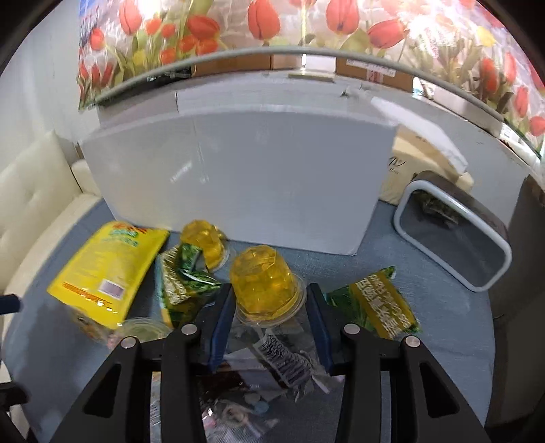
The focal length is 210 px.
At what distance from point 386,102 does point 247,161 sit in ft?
0.60

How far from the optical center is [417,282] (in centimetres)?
15.4

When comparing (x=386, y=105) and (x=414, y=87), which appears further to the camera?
(x=414, y=87)

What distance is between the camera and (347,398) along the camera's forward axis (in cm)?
4.4

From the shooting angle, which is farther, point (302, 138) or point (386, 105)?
point (386, 105)

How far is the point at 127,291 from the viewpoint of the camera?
127 millimetres

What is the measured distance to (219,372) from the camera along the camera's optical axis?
4.16 inches

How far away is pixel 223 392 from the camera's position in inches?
3.92

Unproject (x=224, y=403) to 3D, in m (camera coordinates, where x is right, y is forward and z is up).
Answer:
(-0.027, 0.095, -0.102)

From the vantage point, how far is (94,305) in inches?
4.18

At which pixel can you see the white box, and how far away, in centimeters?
(238,180), 14.3 centimeters

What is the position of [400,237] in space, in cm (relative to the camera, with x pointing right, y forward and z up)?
(14.1, 19.2, -0.1)

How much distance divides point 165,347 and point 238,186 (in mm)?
115

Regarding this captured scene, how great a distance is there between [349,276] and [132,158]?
21.0 centimetres

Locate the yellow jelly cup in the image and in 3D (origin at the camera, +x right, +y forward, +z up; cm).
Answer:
[267, 288], at (0.0, 10.3, -2.7)

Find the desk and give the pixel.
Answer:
(457, 346)

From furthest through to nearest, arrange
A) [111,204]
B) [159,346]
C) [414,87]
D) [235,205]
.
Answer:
1. [414,87]
2. [111,204]
3. [235,205]
4. [159,346]

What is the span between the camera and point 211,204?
0.545ft

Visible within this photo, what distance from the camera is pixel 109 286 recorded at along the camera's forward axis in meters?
0.12
